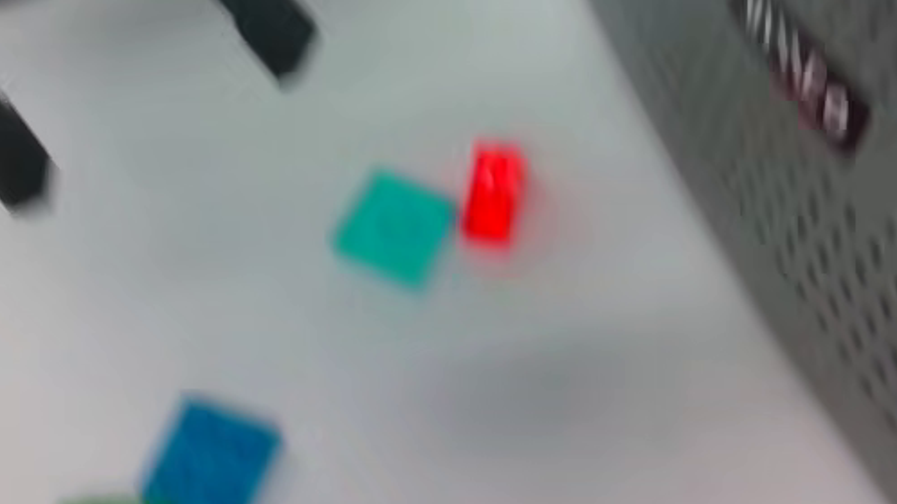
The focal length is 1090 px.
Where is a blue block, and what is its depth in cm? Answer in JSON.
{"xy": [218, 454], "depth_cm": 30.0}
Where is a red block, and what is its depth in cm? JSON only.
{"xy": [499, 164], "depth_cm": 34.7}
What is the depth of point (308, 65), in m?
0.389
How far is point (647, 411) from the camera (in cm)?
30.9
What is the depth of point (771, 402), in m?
0.307
